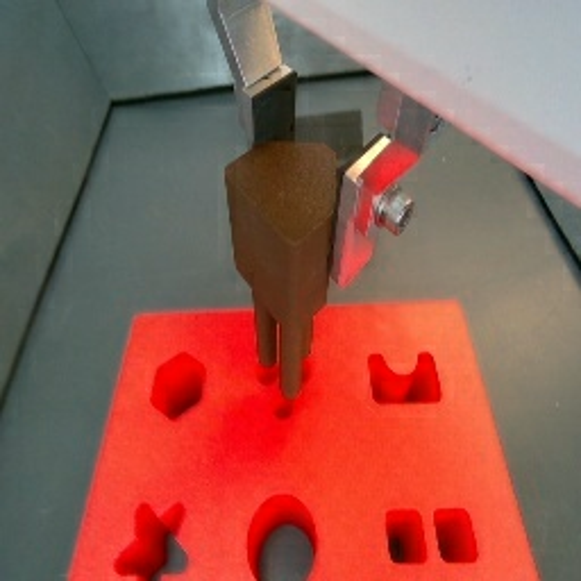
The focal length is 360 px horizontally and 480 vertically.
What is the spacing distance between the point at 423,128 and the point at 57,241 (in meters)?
0.377

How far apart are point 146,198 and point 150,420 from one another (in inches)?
9.44

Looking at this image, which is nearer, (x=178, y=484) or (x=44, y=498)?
(x=178, y=484)

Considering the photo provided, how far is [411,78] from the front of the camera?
0.240 feet

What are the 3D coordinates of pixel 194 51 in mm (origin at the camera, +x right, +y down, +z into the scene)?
(-123, -250, 485)

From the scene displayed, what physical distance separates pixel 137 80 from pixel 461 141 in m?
0.427

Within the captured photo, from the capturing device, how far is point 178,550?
21.0 centimetres

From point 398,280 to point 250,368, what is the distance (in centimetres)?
16.2

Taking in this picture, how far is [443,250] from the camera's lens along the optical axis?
334 mm

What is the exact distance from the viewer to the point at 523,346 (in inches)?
11.05

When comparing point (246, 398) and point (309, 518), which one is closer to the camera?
point (309, 518)

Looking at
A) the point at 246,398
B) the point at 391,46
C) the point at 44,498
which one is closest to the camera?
the point at 391,46

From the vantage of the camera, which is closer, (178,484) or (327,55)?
(178,484)

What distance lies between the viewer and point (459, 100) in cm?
6.8

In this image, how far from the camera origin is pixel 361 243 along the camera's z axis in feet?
0.407

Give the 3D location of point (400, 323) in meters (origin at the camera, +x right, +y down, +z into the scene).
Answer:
(0.079, 0.015, 0.239)

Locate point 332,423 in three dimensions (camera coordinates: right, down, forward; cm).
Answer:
(2.9, 5.7, 20.8)

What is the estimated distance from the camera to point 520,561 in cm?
17.0

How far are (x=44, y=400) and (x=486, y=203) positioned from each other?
0.429 m

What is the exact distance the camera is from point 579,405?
0.837ft

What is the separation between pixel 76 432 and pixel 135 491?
0.344ft

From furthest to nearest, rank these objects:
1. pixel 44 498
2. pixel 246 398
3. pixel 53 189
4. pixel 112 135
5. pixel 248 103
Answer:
pixel 112 135 > pixel 53 189 > pixel 44 498 > pixel 246 398 > pixel 248 103

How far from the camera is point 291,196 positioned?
125mm
